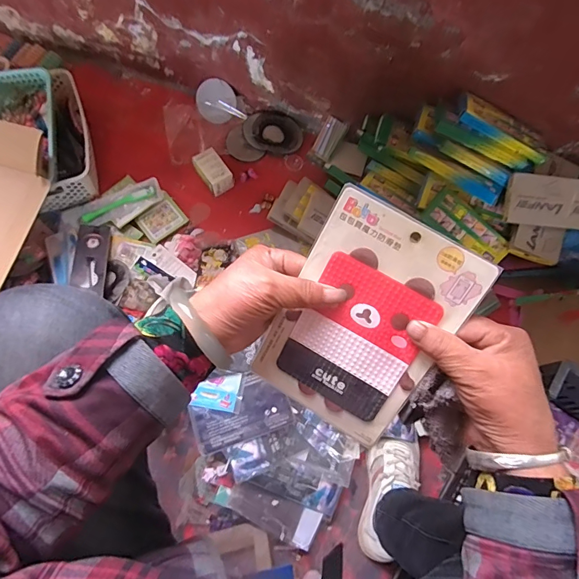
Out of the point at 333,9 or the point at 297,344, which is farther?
the point at 333,9

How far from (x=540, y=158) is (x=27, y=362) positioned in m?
0.839

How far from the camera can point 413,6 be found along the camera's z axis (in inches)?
25.23

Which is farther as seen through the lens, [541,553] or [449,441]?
[449,441]

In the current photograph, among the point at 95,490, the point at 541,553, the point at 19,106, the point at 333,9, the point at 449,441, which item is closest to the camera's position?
the point at 541,553

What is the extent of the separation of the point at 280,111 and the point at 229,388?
2.092 feet

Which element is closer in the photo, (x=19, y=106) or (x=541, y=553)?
(x=541, y=553)

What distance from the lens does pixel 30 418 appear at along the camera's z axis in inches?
10.60

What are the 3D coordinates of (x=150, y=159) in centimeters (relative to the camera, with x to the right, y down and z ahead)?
(-31.1, -29.1, 92.0)

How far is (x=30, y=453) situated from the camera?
0.260 metres

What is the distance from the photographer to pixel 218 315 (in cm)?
29.7

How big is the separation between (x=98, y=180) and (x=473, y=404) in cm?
86.9

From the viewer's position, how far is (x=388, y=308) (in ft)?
1.016

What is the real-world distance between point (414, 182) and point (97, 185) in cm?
66.9

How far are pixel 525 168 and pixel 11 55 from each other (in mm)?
1183

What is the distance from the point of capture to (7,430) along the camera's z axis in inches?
10.56

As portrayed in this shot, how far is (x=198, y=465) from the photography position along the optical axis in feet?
2.401

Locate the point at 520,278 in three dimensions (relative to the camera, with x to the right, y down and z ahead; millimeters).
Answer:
(483, -22, 860)

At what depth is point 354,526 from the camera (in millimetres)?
722

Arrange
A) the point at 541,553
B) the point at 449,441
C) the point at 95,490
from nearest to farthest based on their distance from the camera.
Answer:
the point at 541,553, the point at 95,490, the point at 449,441

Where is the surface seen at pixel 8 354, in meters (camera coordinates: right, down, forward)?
(-0.217, 0.050, 0.319)

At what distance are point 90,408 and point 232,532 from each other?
0.524 m

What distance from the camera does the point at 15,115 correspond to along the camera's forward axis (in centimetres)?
83.4
